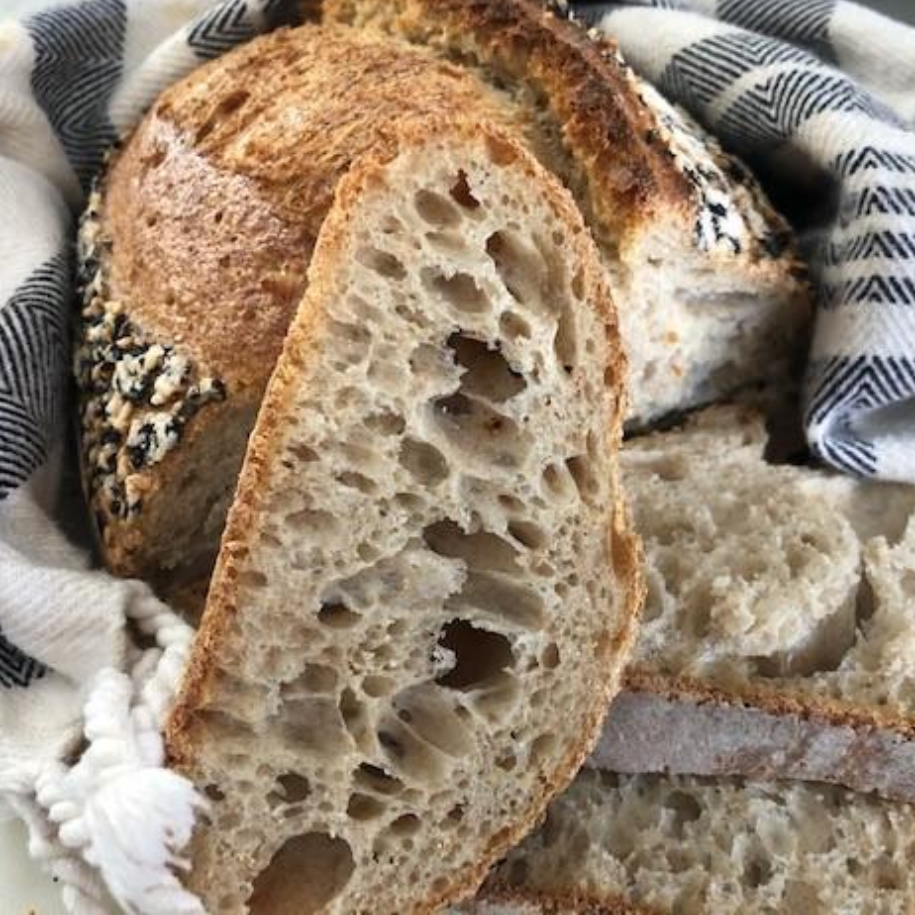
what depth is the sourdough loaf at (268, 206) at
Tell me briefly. About 57.1 cm from the camera.
